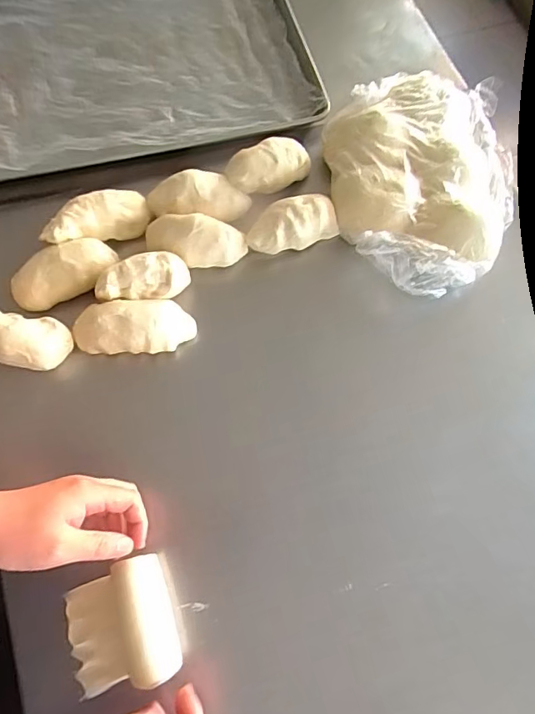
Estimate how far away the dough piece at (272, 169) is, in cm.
62.8
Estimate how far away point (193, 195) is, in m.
0.589
